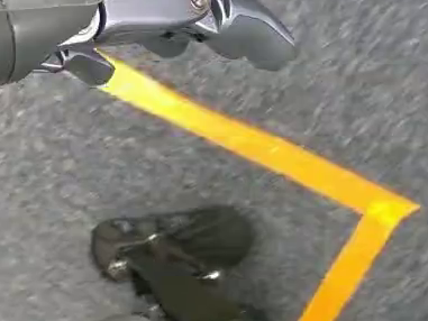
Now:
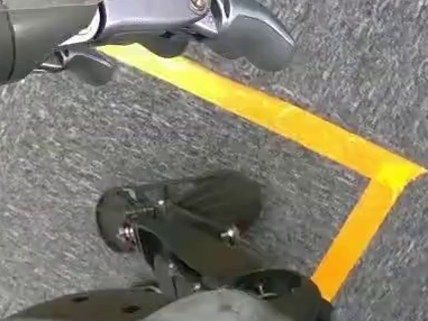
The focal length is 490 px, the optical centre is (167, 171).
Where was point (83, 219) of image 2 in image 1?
[78, 249]
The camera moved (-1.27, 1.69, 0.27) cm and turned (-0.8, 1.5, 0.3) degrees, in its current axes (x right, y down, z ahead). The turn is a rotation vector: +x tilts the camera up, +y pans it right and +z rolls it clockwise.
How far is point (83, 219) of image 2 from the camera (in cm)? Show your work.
Match in image 1: (78, 249)
Lens distortion: small
With the camera's turn undone = (78, 249) rotated by (0.8, -1.5, -0.3) degrees = (65, 243)
Parallax in y = 243 - 219 = 24 px
Pixels from centre = 243 - 171 = 72 px
Depth = (focal length · move down - pixels from centre · move ahead) / parallax = (490 · 1.69 - 72 · 0.27) / 24 = (828.1 - 19.44) / 24 = 808.66 / 24 = 33.7 cm
